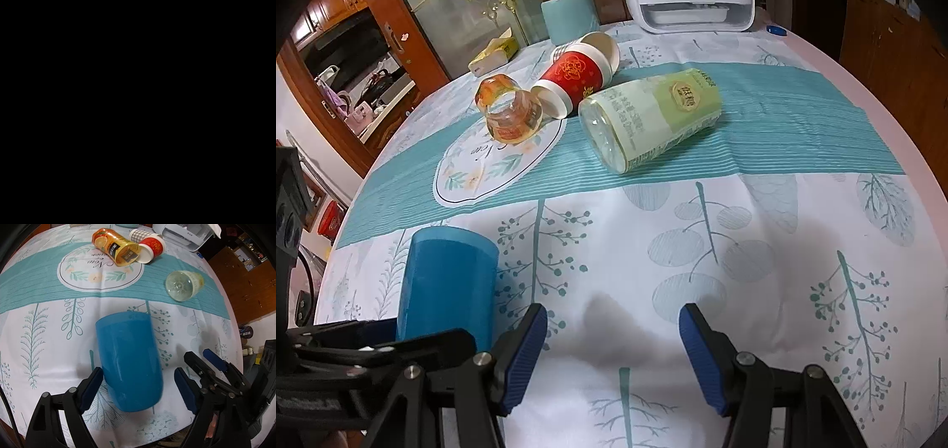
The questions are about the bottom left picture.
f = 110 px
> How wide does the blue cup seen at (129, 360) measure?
Roughly 6.2 centimeters.
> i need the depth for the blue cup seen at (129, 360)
Roughly 9.5 centimeters.
